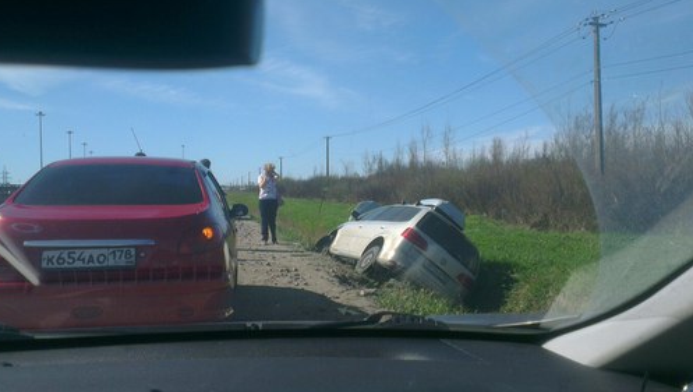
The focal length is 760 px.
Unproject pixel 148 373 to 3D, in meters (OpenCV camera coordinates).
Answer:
(-0.77, 0.69, 2.98)

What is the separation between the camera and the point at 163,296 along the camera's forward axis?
4831 millimetres

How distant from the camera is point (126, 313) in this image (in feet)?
15.6

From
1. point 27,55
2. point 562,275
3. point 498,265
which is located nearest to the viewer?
point 27,55

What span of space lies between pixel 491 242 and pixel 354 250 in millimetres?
3316

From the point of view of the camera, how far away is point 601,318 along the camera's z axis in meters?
3.35

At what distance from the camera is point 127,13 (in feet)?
20.6

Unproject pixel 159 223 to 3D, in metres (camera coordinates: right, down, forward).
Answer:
(-1.21, 0.18, 4.93)

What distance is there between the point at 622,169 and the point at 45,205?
4.77 meters

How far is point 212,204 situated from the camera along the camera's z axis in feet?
18.3

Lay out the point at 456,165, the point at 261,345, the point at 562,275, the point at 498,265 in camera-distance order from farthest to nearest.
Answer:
the point at 456,165, the point at 498,265, the point at 562,275, the point at 261,345

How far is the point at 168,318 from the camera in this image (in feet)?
15.9

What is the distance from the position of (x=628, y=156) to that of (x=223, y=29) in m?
3.77

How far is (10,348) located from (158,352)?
25.7 inches

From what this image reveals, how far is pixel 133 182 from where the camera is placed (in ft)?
18.2

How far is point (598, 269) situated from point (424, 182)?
16.7 m

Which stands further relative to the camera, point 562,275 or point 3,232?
point 562,275

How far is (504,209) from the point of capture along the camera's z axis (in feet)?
55.2

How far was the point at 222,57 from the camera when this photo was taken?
6.59 m

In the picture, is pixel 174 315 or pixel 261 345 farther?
pixel 174 315

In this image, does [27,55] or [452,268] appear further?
[452,268]

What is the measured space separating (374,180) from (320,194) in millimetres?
6393
